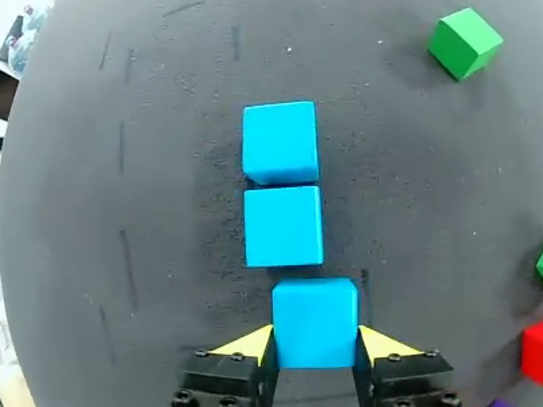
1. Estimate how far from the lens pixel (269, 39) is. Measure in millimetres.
155 millimetres
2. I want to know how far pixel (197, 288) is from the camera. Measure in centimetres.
14 centimetres
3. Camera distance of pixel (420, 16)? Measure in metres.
0.14 metres
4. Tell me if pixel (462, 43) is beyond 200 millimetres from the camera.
nope
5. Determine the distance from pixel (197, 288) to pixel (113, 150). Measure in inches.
4 inches
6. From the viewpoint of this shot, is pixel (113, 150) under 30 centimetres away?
yep
